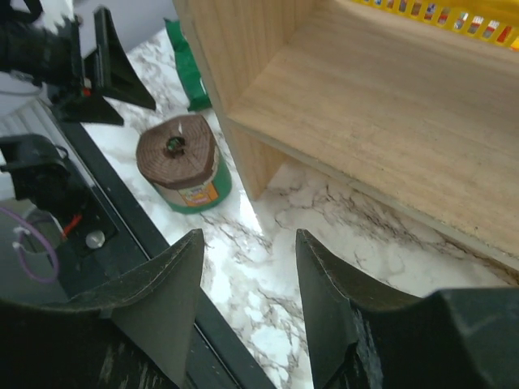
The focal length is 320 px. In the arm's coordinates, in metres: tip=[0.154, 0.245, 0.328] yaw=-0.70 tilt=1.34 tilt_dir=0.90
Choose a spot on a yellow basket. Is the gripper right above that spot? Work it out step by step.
Yellow basket: pixel (489, 20)
Going straight down, the gripper lands at: (286, 315)
Error right in the image ≈ 0.224 m
Error up in the image ≈ 0.245 m
Image right, in the arm's axes = (cos(yaw), sin(yaw)) = (cos(-0.70), sin(-0.70)) = (0.765, -0.644)
Image up, in the arm's axes = (-sin(yaw), cos(yaw)) = (0.644, 0.765)
Move = error right * image right + error up * image up = 0.224 * (0.765, -0.644) + 0.245 * (0.644, 0.765) = (0.329, 0.043) m
New position = tip + move = (0.154, 0.245) + (0.329, 0.043) = (0.483, 0.288) m
Distance to move = sqrt(0.329^2 + 0.043^2) = 0.332 m
Lined up (within 0.02 m)? 0.332 >= 0.02, so no
